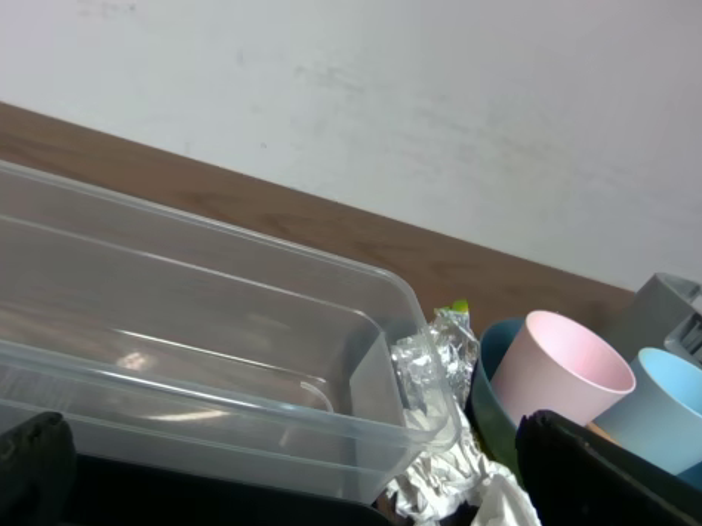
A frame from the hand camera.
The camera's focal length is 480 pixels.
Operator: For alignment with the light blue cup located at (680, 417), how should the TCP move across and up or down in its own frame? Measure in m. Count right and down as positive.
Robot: (+0.252, +0.152)
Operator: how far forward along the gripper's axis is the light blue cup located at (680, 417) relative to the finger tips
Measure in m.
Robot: 0.166
